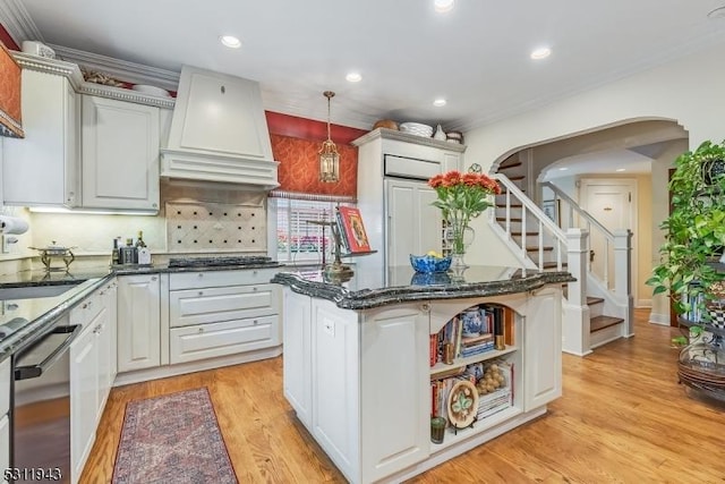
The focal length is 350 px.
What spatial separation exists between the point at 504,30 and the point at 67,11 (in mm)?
3161

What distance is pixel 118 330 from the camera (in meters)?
2.71

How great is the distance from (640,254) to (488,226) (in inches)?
151

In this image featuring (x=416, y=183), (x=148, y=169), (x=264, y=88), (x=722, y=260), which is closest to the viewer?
(x=722, y=260)

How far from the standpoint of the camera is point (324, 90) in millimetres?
3660

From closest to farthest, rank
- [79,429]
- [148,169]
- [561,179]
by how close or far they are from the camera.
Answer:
[79,429] → [148,169] → [561,179]

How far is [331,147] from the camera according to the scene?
377 cm

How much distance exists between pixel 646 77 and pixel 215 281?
4.28 metres

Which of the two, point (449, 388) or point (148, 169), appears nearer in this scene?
point (449, 388)

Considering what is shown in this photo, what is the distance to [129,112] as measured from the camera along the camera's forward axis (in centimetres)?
299

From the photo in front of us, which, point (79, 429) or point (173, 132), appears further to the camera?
point (173, 132)

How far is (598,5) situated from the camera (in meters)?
2.36

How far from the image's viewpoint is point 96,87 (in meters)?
2.84

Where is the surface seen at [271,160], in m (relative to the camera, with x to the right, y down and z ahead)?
(-0.92, -0.82, 3.49)

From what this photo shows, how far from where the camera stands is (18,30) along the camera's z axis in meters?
2.51

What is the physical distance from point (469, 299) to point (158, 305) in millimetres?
2518

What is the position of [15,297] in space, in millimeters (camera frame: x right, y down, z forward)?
(-1898, 303, 1887)

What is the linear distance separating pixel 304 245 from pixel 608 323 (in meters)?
3.64

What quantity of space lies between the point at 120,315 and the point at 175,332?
0.43 metres

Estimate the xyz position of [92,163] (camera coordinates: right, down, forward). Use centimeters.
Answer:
(-223, -64, 285)

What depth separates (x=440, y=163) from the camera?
4.59 m

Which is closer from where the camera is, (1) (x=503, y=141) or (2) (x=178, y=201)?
(2) (x=178, y=201)

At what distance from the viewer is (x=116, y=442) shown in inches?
77.3
